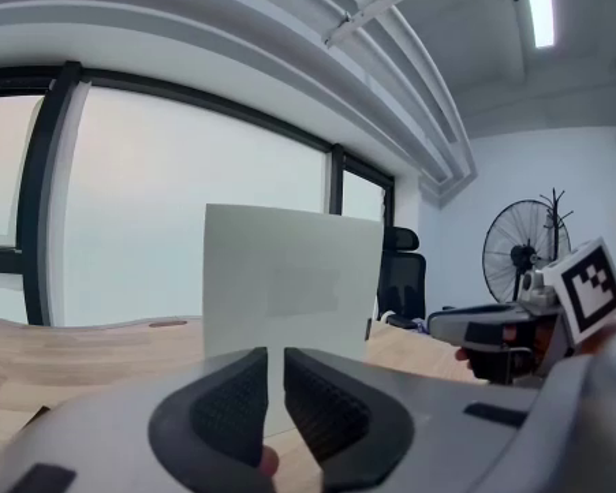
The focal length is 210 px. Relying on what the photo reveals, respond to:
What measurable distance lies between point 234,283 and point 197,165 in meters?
0.98

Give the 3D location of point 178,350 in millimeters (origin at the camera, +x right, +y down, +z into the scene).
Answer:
(-314, 263, 417)

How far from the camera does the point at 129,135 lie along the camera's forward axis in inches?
26.69

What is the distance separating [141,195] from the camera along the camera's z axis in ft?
2.47

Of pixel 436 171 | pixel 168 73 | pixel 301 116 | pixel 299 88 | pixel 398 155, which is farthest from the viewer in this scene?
pixel 436 171

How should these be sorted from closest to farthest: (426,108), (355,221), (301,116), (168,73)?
(355,221) < (168,73) < (301,116) < (426,108)

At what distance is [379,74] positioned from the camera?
38.64 inches

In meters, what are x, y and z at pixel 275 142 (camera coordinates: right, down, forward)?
(-0.199, -0.677, 1.243)

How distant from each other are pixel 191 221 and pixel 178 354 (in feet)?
2.34

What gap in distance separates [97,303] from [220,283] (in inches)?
38.54

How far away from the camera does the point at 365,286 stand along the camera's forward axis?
11.46 inches

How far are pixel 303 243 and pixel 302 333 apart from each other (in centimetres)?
11.3

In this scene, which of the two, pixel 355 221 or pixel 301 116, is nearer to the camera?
pixel 355 221

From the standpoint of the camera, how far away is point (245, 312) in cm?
21.1

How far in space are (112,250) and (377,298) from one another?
5.009 ft

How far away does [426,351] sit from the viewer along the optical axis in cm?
55.2

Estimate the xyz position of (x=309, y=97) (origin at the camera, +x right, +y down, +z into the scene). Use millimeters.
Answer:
(29, -792, 965)

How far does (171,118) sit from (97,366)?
3.608 feet

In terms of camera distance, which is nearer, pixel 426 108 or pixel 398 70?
pixel 398 70

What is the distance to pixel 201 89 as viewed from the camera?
0.83 m

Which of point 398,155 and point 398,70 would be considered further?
point 398,155

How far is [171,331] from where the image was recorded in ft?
1.66

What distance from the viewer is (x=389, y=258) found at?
1463 mm
